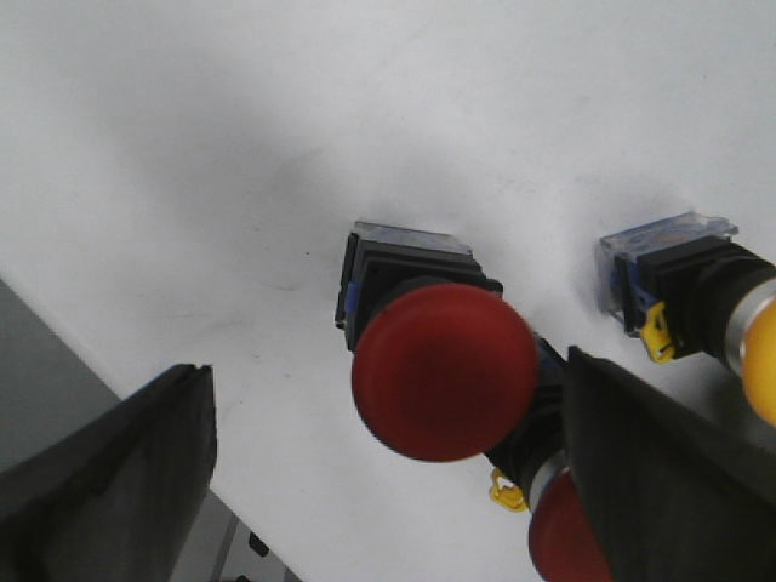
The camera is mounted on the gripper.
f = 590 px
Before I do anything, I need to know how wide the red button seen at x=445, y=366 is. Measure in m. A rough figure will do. My estimate is 0.04 m.
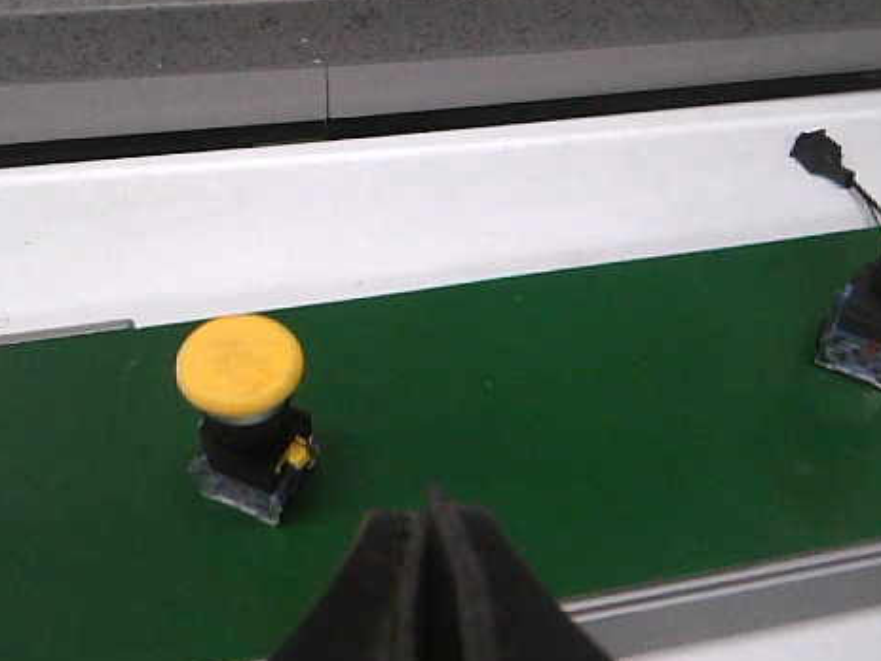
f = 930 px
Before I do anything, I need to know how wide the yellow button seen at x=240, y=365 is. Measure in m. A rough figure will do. My estimate is 0.04 m.
